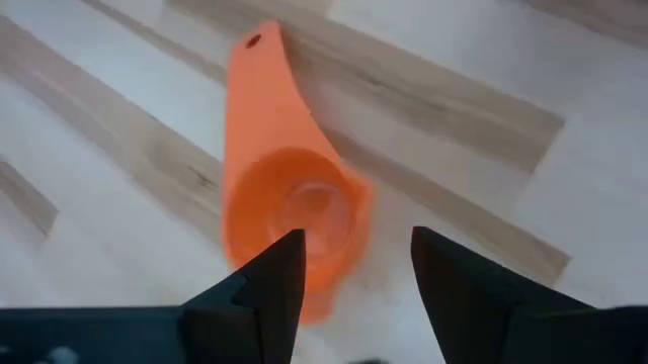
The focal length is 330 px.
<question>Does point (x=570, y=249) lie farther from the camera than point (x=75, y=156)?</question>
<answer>no</answer>
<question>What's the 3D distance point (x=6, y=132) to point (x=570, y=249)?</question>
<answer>Around 36.0 cm, point to point.</answer>
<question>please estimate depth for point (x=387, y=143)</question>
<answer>Looks like 14.5 cm.</answer>
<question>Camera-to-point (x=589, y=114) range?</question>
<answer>Depth: 11.9 cm.</answer>
